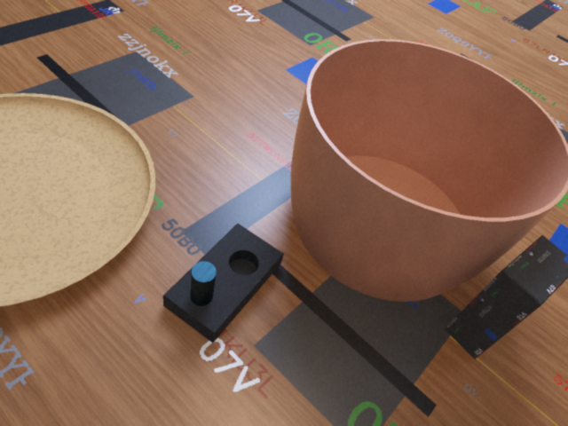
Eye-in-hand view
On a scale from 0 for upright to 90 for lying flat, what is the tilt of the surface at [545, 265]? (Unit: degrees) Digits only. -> 90
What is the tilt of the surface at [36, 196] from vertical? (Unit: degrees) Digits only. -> 90
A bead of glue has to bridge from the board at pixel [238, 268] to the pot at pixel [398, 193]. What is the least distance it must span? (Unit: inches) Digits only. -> 0.8
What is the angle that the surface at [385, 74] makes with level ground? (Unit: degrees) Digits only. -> 89
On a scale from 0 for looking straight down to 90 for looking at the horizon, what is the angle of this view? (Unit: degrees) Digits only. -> 41
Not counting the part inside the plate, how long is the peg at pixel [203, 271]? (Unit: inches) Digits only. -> 1.2
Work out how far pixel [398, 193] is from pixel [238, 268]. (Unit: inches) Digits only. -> 5.5
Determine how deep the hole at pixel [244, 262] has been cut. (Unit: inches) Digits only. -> 0.5
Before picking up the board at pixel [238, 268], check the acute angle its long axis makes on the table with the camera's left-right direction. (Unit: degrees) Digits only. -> 56
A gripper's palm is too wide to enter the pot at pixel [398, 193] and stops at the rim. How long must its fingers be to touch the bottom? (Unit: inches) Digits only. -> 4.5
